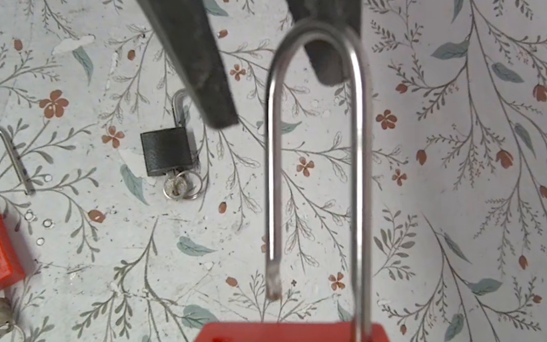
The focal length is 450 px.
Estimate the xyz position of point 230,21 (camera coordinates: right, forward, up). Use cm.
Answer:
(-3.3, 36.6, 11.1)

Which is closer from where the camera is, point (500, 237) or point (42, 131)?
point (42, 131)

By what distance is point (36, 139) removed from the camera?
319 mm

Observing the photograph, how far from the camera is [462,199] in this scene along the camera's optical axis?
351 mm

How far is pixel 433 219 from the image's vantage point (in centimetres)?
34.3

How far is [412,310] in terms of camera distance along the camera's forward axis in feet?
1.050

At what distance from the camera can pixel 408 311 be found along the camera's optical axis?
0.320 metres

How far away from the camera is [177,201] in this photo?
1.049 ft

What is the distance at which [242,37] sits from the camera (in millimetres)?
364

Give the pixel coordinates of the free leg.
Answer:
(273,282)

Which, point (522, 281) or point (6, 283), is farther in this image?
point (522, 281)

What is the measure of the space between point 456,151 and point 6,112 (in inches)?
13.29

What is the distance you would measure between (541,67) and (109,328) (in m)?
0.407

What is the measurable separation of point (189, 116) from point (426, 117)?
190mm

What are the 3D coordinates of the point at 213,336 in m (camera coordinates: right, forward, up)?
(-0.011, 0.086, -0.030)

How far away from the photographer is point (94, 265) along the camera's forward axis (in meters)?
0.301

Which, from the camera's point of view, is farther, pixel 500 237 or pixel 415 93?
pixel 415 93

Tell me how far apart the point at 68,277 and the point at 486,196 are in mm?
314
